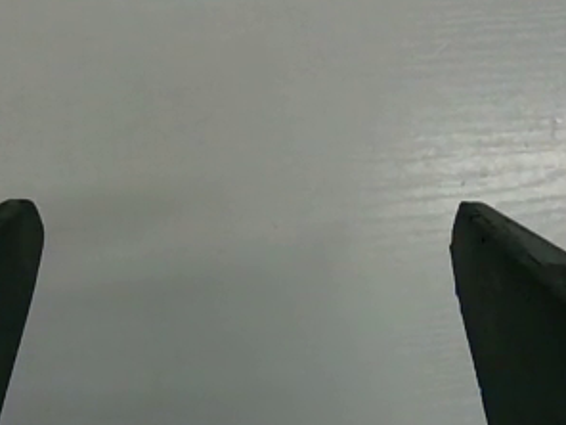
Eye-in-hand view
### Checking: how far is the spot at (2, 98) from my camera right now, in cm? Just the number.
26.6

### How far from the camera would you say the spot at (132, 424) is, in cm? Just the number.
26.3

### Tell me the distance from the camera to the spot at (163, 209). Give it in cm. Just the number.
26.4

### distance camera the spot at (150, 324)
Give it in cm. Just the number.
26.3

### Depth to the spot at (322, 385), please. Give it in cm. Just the number.
26.1

### How far away does the spot at (515, 58) sit from the point where this was shot, in cm? Just the number.
26.0

### Is the spot at (37, 100) more distant from the camera than 46 centimetres? Reply YES or NO.
NO.

